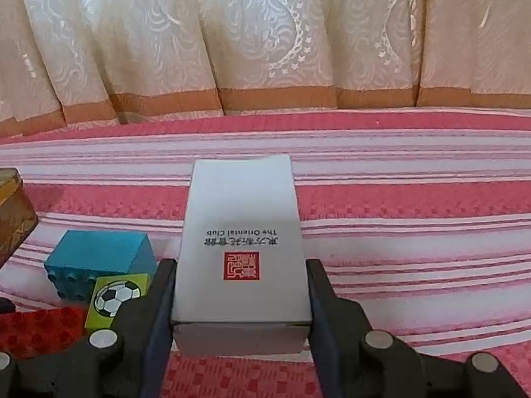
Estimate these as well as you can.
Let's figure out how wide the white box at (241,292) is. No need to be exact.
It's about 4 cm across.
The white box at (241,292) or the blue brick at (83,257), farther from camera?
It's the blue brick.
